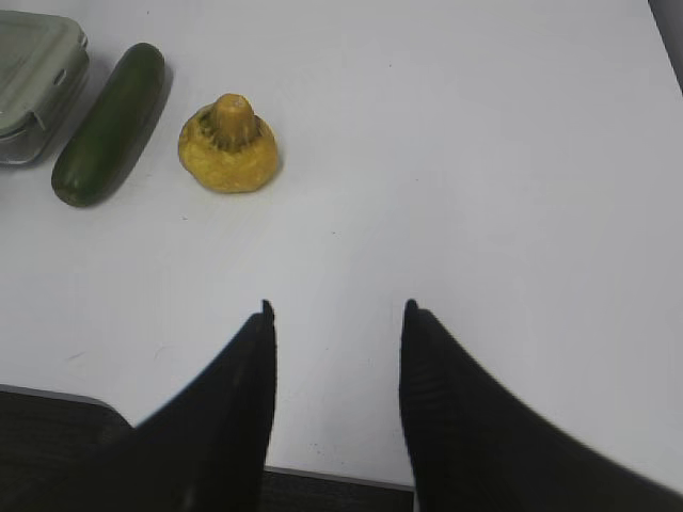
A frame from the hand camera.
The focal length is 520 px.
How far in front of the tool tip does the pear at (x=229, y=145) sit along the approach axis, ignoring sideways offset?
27.0cm
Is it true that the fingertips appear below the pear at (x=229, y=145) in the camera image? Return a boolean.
True
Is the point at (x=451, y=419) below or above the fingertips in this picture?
Below
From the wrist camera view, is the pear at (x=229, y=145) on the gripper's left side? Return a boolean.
True
